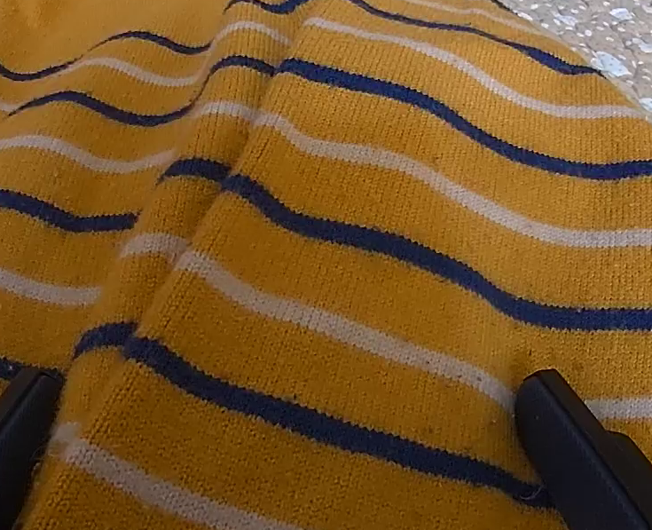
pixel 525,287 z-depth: 12.4 cm
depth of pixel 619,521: 6.7 cm
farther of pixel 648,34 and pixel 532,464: pixel 648,34
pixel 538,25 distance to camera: 25.6 cm
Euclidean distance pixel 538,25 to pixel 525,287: 19.9 cm
